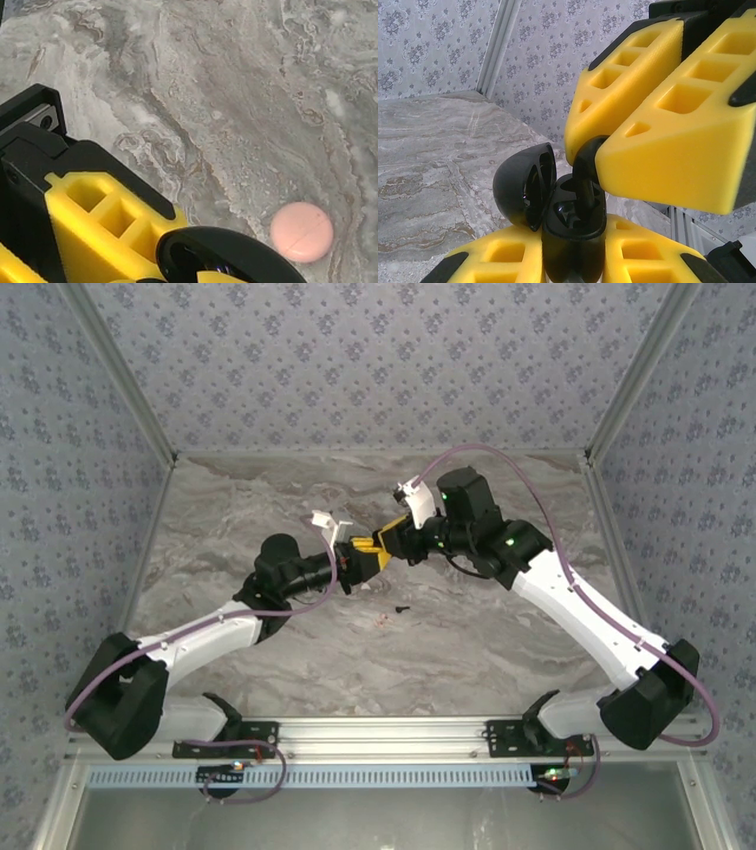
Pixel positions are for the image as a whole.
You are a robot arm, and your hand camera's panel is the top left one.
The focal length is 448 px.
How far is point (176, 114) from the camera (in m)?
0.48
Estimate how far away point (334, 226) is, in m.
0.37
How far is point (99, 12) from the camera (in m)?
0.60
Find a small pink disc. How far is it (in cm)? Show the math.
Location: (299, 229)
Edges: (269, 232), (333, 232)
Apparent size = 333 - 269 = 64 px
Real size ≈ 4.9 cm
Depth = focal length * real size / apparent size = 448 * 4.9 / 64 = 34.3 cm
